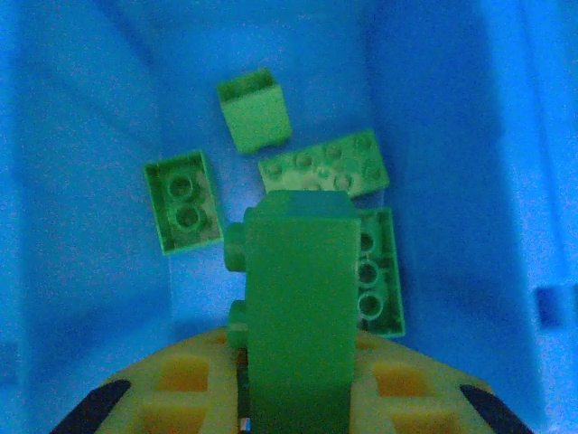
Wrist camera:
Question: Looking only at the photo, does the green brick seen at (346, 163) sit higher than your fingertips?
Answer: Yes.

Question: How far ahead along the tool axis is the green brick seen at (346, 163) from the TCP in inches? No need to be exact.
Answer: Approx. 4 inches.

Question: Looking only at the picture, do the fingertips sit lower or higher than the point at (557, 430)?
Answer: The fingertips are higher in the picture.

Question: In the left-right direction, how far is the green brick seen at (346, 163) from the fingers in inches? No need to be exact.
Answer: Right by 1 inch.

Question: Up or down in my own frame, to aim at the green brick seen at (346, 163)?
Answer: Up.

